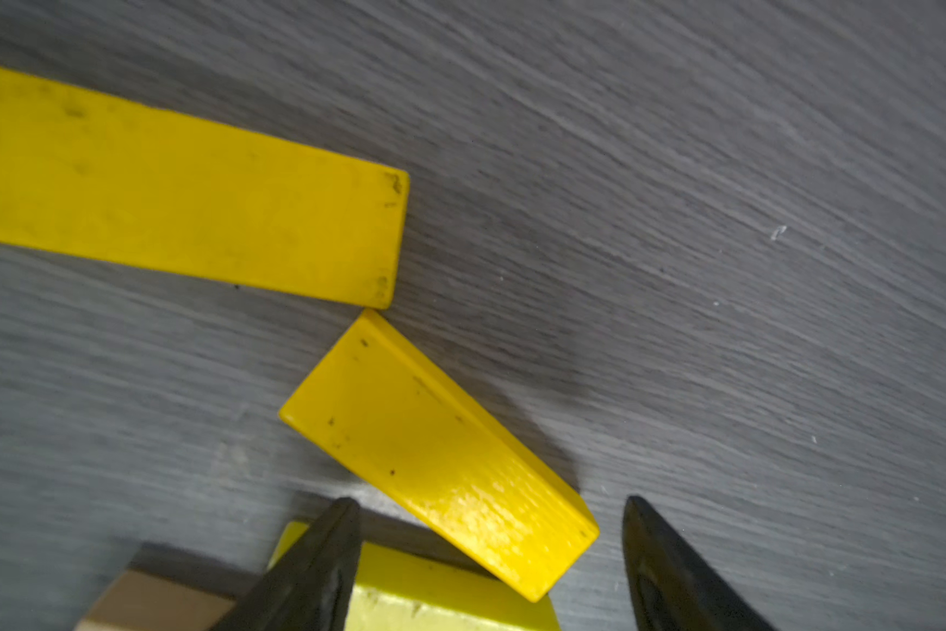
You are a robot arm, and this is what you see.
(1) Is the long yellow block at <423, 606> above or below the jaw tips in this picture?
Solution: Below
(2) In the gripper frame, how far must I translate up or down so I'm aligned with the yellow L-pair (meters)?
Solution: up 0.079
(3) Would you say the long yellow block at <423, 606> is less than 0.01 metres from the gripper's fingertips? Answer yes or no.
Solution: No
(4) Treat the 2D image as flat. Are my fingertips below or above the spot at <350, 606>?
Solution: Above
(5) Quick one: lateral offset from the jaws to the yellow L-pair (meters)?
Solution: left 0.075
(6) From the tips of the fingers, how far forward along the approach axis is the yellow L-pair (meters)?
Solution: 0.010
